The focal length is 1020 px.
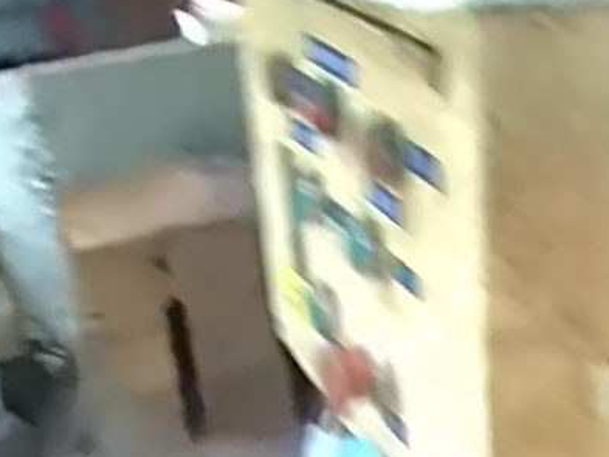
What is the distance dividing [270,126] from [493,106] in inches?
10.38

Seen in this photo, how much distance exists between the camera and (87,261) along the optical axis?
81.42 inches

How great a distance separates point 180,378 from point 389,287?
1.818 meters

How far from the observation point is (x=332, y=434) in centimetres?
56.5

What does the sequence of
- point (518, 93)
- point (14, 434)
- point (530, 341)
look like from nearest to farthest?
point (518, 93)
point (530, 341)
point (14, 434)

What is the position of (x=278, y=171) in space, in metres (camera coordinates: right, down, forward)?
(-0.016, -0.035, 0.617)

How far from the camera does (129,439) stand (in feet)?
7.211

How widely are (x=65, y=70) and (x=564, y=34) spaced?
5.989 feet

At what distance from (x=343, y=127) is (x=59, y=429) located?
179.9cm

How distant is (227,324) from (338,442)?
173.3cm

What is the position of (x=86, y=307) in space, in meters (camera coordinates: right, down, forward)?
(-0.452, 0.164, 2.086)

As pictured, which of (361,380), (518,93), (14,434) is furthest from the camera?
(14,434)

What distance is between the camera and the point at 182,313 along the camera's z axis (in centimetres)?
218.3

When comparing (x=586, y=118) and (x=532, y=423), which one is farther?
(x=532, y=423)

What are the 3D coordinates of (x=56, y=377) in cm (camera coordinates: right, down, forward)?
(-65.0, 39.0, 263.5)

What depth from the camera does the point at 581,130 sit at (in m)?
0.385

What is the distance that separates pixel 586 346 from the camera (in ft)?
1.393

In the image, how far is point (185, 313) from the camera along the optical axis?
2.190 metres

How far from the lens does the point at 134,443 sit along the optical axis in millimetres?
2203

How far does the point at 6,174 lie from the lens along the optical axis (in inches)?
87.81

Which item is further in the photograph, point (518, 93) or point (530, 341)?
point (530, 341)

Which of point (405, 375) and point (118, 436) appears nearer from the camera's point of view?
point (405, 375)

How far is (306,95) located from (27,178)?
1786 millimetres
